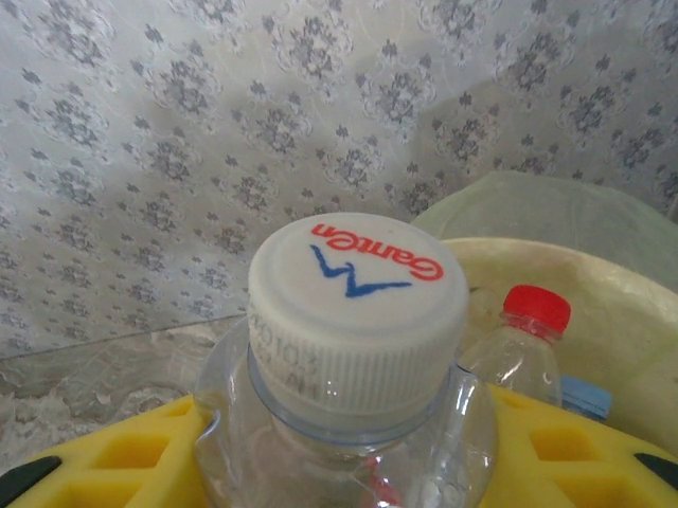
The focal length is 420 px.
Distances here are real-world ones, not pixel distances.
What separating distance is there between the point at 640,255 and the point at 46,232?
57.3cm

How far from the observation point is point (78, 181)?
42.7cm

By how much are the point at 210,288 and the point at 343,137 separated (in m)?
0.311

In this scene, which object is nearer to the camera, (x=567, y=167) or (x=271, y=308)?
(x=271, y=308)

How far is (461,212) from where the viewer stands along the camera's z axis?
0.247 metres

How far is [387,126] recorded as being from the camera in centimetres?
39.2

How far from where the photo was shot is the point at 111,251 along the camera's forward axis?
517 millimetres

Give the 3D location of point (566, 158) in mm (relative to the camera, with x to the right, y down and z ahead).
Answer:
(236, -101, 429)

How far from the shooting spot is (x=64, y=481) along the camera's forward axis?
58 mm

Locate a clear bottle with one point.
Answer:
[350,423]

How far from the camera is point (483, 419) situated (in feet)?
0.256

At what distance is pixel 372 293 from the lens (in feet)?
0.218

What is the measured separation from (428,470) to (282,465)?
0.024m

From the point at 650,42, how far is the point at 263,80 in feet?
1.062

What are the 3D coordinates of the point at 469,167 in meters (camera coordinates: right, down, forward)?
(0.137, -0.092, 0.437)

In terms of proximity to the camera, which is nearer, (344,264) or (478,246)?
(344,264)

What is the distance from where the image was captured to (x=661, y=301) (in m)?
0.203

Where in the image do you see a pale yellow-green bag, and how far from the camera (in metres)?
[551, 212], 0.232 metres

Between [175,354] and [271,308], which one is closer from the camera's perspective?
[271,308]

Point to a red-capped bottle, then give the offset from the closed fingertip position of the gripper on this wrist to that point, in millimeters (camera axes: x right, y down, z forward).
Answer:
(524, 349), offset (92, 13, 113)
